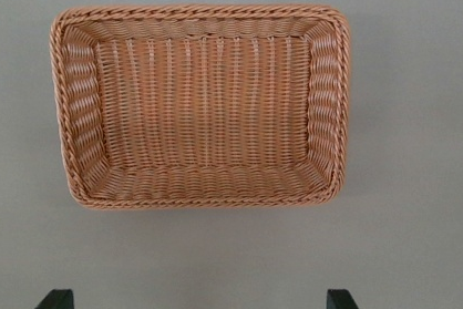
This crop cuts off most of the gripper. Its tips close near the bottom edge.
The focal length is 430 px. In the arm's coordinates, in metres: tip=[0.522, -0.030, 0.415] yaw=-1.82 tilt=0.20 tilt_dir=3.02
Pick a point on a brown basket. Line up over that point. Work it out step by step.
Brown basket: at (194, 104)
Where the gripper would land: (212, 95)
Gap right in the picture ≈ -0.024 m
Gap up in the picture ≈ -0.011 m
Picture right, in the arm's axes = (cos(yaw), sin(yaw)) = (cos(-1.82), sin(-1.82)) = (-0.247, -0.969)
Picture up, in the arm's axes = (-sin(yaw), cos(yaw)) = (0.969, -0.247)
Move = gap right × picture right + gap up × picture up = -0.024 × (-0.247, -0.969) + (-0.011) × (0.969, -0.247) = (-0.005, 0.026) m
New position = tip + move = (0.522, -0.030) + (-0.005, 0.026) = (0.517, -0.004) m
Length of the move = √((-0.005)² + 0.026²) = 0.026 m
Already lined up (within 0.02 m)? 0.026 ≥ 0.02, so no
